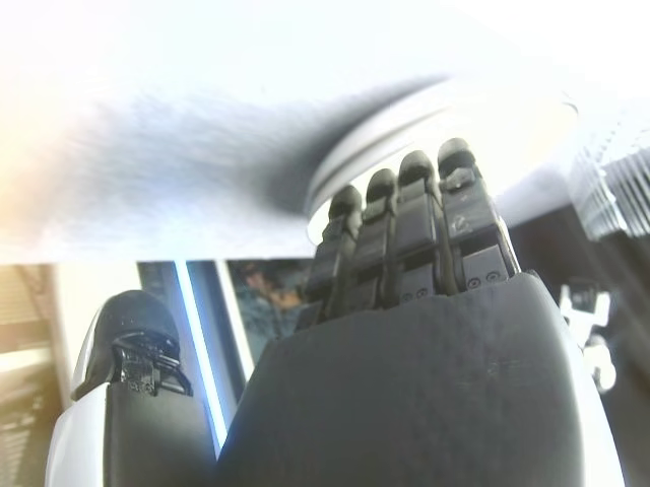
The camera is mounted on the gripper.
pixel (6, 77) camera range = 100 mm.
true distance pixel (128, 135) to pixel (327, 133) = 99 mm.
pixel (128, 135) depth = 143 mm.
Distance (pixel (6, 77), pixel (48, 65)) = 13 mm.
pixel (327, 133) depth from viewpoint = 194 mm.
